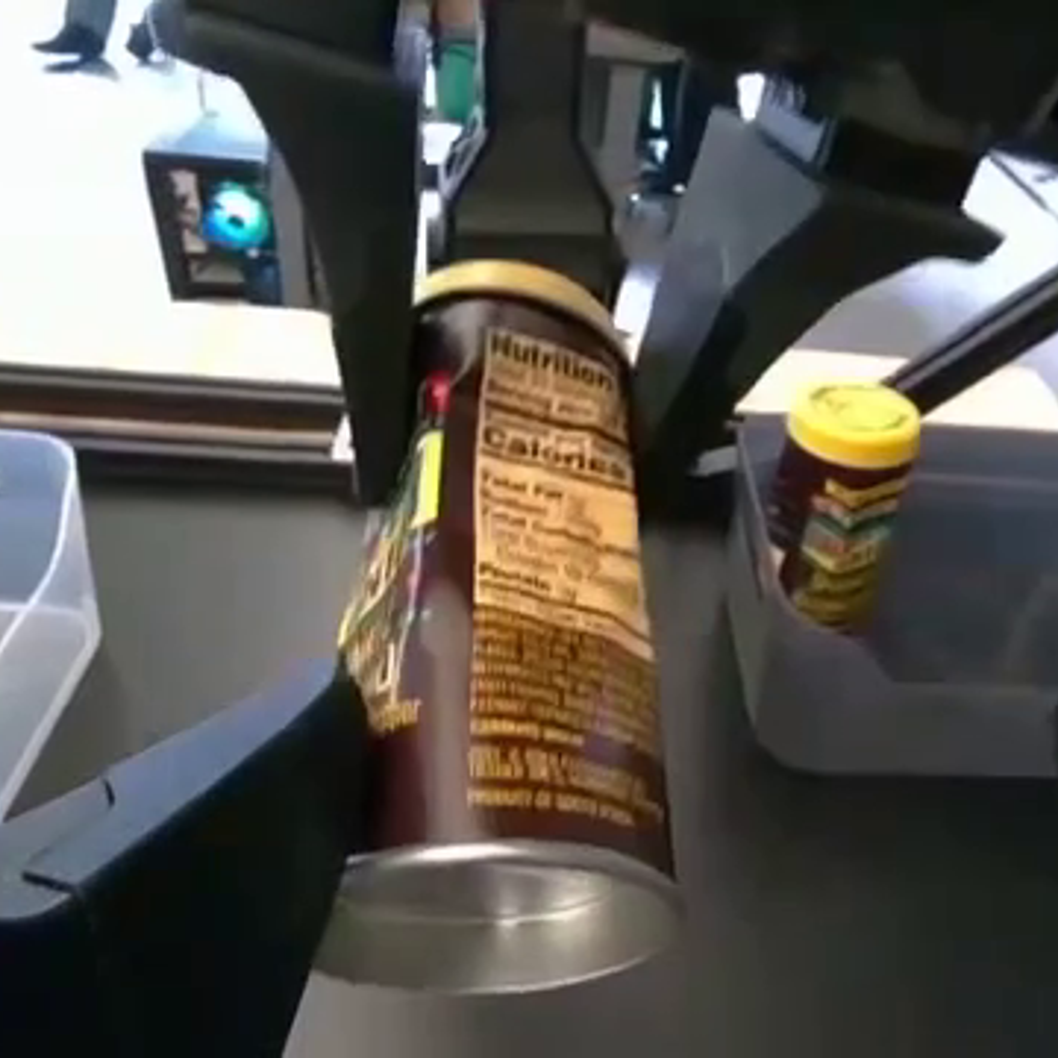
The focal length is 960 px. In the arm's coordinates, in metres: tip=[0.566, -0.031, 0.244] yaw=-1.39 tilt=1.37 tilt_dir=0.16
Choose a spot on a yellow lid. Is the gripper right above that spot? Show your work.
Yellow lid: at (856, 427)
Going straight down, the gripper lands at: (694, 796)
Error right in the image ≈ 0.082 m
Error up in the image ≈ 0.241 m
Image right, in the arm's axes = (cos(yaw), sin(yaw)) = (cos(-1.39), sin(-1.39)) = (0.180, -0.984)
Image up, in the arm's axes = (-sin(yaw), cos(yaw)) = (0.984, 0.180)
Move = error right × image right + error up × image up = 0.082 × (0.180, -0.984) + 0.241 × (0.984, 0.180) = (0.252, -0.037) m
New position = tip + move = (0.566, -0.031) + (0.252, -0.037) = (0.818, -0.068) m
Distance to move = √(0.252² + (-0.037)²) = 0.255 m
Lined up (within 0.02 m)? 0.255 ≥ 0.02, so no
